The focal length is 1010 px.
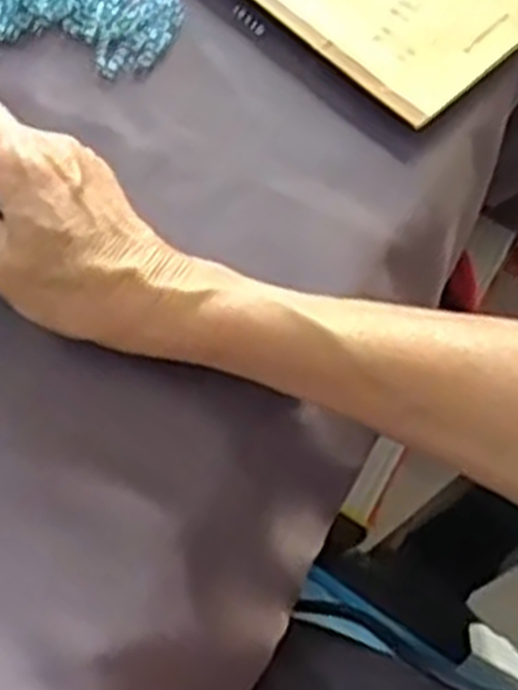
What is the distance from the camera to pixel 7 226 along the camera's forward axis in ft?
1.202

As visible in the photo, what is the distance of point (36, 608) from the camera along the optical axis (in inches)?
14.50

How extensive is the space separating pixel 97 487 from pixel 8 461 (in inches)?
1.38

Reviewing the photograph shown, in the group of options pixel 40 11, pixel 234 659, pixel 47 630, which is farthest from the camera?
pixel 40 11

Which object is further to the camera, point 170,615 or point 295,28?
point 295,28

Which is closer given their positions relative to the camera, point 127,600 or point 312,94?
point 127,600

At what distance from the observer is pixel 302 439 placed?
1.425ft

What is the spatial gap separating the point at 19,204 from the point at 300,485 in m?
0.170

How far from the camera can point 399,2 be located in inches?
19.37

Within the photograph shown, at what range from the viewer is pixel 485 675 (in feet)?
1.823

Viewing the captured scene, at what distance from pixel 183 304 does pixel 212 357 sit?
23mm

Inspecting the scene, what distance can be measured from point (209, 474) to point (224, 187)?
128mm

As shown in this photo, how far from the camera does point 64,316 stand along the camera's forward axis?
37.9cm

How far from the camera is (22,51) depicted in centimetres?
46.9

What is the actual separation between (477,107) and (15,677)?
31.7cm

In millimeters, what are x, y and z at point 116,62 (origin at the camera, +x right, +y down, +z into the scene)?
(-68, -136, 469)

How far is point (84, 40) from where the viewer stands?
0.472 m

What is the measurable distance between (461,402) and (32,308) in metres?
0.160

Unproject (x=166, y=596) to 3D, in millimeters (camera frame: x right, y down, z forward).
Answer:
(-34, 89, 386)

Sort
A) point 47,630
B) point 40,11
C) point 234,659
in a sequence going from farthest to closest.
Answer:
point 40,11
point 234,659
point 47,630

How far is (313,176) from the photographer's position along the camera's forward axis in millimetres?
452

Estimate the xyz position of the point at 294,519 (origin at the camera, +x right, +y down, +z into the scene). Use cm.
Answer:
(1.5, 7.2, 44.6)
